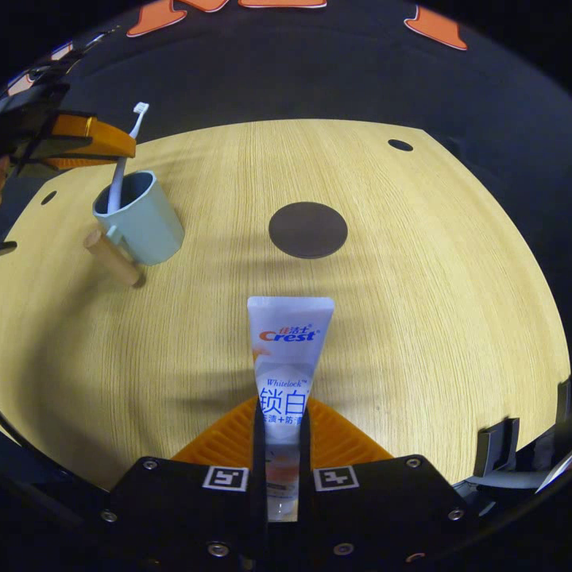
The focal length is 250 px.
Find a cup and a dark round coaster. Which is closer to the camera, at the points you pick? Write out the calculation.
Cup: at (143, 229), depth ≈ 22.5 cm
Dark round coaster: at (305, 223), depth ≈ 30.2 cm
Compare the depths: 22.5 < 30.2
Answer: cup
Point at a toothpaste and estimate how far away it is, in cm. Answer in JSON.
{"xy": [287, 318], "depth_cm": 10.1}
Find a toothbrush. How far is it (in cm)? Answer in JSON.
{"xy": [118, 181], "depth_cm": 19.2}
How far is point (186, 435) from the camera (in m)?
0.188
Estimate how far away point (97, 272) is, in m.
0.295
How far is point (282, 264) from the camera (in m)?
0.272
